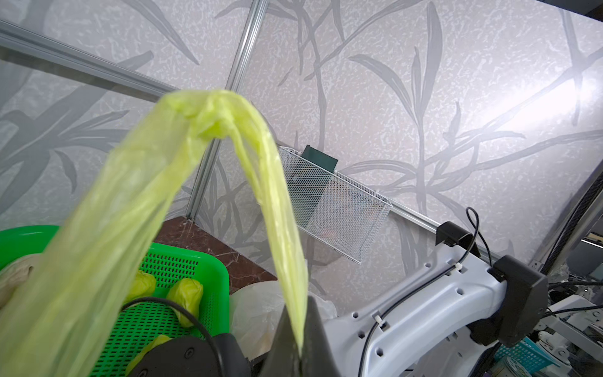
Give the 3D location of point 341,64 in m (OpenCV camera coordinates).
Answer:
(0.124, -0.361, 0.660)

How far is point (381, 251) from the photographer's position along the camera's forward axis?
0.69 meters

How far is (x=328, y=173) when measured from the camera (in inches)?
24.52

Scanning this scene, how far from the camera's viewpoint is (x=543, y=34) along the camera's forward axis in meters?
0.54

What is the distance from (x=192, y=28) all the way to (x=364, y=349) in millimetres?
700

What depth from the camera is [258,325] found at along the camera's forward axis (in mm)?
376

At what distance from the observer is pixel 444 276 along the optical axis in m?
0.22

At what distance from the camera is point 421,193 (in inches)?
25.31

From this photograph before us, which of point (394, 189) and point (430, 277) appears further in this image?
point (394, 189)

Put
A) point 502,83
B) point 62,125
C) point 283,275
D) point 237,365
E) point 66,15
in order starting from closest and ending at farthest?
point 283,275, point 237,365, point 66,15, point 62,125, point 502,83

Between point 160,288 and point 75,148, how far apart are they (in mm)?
320

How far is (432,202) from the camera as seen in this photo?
2.095ft

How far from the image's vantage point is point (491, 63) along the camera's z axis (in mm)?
569

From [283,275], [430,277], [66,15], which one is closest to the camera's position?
[283,275]

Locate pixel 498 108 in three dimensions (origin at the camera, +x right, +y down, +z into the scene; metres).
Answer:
(0.533, -0.203, 0.575)

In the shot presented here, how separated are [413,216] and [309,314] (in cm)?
64.7

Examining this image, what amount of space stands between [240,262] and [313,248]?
0.25m

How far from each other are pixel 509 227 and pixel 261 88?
0.84m

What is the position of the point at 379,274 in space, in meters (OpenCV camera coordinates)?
(0.256, 0.264, 0.700)

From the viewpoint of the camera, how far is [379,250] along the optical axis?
692mm

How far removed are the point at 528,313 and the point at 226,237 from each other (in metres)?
0.80

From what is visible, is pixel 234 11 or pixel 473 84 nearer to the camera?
pixel 473 84
